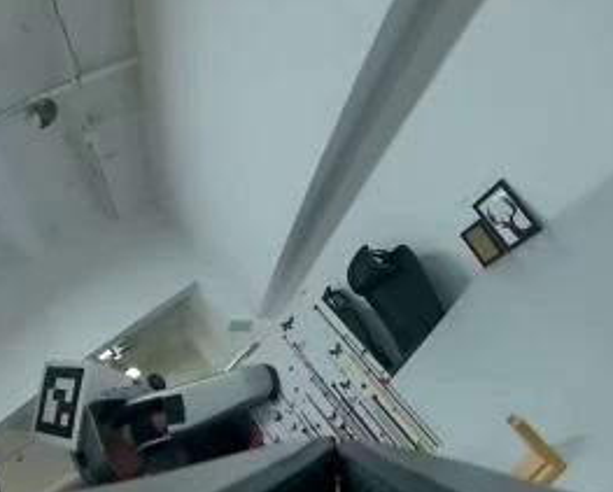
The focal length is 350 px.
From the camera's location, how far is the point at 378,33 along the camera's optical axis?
0.890 meters

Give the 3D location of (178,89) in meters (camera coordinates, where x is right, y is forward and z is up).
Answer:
(-0.738, 1.913, 0.888)

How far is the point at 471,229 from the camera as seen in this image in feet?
3.739

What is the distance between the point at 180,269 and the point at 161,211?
648 mm

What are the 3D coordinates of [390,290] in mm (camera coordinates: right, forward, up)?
(356, 1464, -189)

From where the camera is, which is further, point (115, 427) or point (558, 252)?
point (558, 252)

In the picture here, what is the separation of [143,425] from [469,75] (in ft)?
3.529

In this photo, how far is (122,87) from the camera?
221.6cm

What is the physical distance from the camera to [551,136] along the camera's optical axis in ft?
2.629

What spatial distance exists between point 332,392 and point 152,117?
2670 mm

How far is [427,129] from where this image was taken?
43.07 inches

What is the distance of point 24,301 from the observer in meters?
2.630

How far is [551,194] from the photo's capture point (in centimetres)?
88.0

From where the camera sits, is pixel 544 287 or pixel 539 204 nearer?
pixel 544 287

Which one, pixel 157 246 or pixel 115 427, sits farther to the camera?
pixel 157 246

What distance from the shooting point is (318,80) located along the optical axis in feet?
3.727

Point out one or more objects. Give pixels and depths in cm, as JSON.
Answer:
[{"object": "wooden card holder", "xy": [534, 448], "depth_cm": 22.7}]

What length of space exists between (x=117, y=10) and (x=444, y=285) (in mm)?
2313
